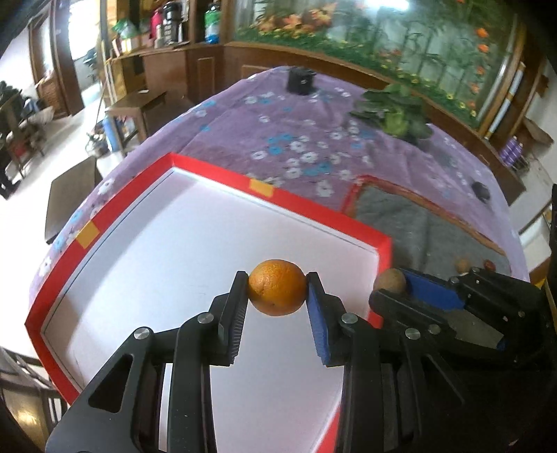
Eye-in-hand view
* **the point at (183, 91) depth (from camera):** 45.0 in
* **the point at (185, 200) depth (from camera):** 8.3 in
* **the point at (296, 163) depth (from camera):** 10.9 in
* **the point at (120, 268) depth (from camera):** 6.1 in
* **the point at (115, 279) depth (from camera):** 5.9 in
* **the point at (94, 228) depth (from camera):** 6.1 in
